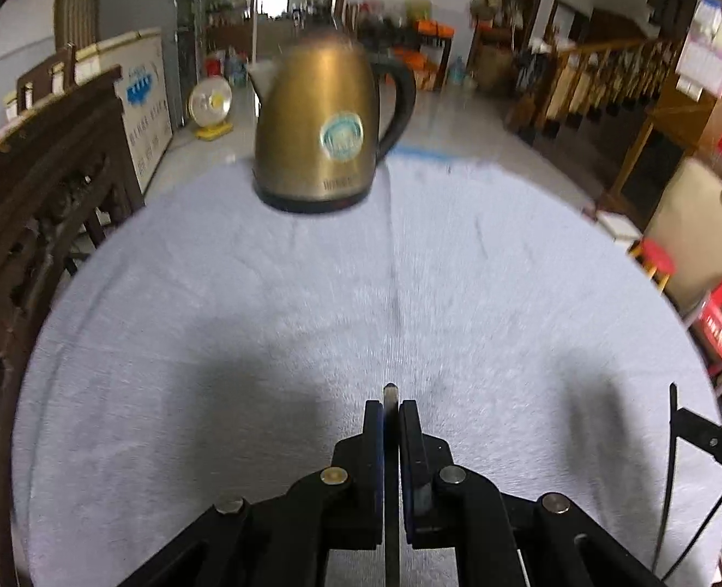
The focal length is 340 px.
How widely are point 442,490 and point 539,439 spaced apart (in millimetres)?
221

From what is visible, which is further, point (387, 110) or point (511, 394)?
point (387, 110)

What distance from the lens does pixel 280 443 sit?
219 mm

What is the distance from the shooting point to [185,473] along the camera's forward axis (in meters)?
0.193

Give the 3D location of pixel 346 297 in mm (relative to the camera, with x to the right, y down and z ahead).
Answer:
(-14, 3, 317)

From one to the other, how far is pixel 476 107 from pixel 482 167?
3.408m

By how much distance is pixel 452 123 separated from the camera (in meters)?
2.592

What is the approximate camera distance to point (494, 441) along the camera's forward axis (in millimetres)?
230

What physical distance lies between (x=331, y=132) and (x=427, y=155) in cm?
27.1

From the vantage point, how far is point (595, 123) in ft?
7.598

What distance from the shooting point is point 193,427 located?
218 millimetres

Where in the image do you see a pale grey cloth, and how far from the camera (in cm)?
(221,331), 27.9 cm

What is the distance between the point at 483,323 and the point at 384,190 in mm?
241

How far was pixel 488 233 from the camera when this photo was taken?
41.3cm

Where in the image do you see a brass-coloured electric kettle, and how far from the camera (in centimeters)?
(320, 130), 34.0 centimeters

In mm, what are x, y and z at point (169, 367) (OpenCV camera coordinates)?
(-165, 60, 249)

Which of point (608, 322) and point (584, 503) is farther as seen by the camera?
point (608, 322)

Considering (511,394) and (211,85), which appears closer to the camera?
(511,394)

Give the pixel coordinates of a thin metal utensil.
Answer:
(390, 393)

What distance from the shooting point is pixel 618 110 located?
89.10 inches
